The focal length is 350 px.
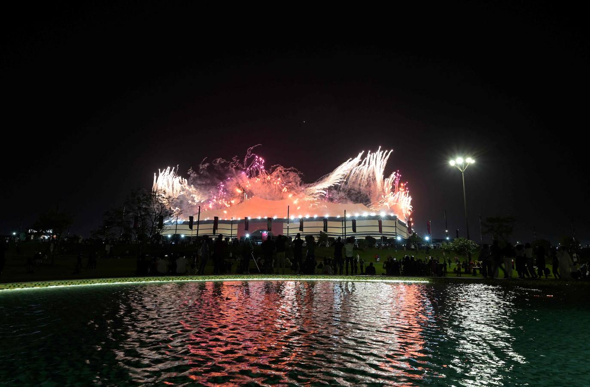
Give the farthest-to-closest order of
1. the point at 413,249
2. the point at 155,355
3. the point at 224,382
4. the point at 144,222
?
the point at 413,249 → the point at 144,222 → the point at 155,355 → the point at 224,382

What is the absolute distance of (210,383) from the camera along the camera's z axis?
374 cm

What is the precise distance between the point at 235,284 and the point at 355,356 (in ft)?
39.0

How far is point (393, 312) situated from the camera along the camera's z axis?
8234 mm

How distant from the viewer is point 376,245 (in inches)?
2178

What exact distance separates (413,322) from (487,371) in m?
2.98

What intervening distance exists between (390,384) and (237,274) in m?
16.6

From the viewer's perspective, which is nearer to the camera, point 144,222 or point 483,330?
point 483,330

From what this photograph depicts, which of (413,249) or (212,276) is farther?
(413,249)

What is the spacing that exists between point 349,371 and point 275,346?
1466 millimetres

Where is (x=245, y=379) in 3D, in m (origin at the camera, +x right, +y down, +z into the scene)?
(-0.55, 2.05, 3.86)

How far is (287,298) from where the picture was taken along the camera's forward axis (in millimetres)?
10594

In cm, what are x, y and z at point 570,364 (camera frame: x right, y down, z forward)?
(353, 218, 450)

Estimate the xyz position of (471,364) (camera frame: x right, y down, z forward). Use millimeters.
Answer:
(2217, 2157, 4418)

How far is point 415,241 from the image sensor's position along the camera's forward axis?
202 ft

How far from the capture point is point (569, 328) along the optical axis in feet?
22.1

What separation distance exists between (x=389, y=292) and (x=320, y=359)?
29.1 ft

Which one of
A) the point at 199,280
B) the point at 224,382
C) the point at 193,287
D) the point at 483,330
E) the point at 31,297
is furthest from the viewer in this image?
the point at 199,280

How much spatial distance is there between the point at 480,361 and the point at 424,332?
5.36 ft

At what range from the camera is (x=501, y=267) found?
18359 millimetres

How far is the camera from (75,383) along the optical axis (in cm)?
370

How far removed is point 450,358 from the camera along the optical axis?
4.69 metres

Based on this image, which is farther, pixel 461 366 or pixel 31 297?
pixel 31 297
